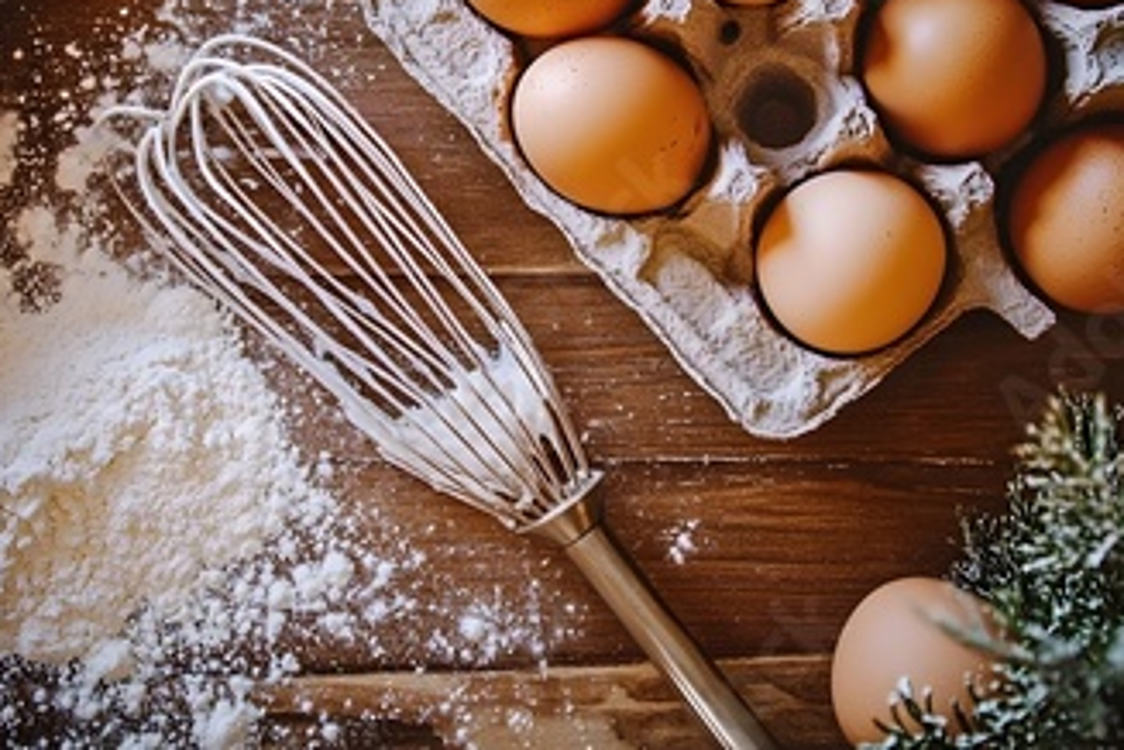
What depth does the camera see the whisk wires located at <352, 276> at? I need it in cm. Its depth is about 59 cm.
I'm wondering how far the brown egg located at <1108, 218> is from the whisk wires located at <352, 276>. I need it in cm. 19 cm
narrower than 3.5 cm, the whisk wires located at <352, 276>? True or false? false
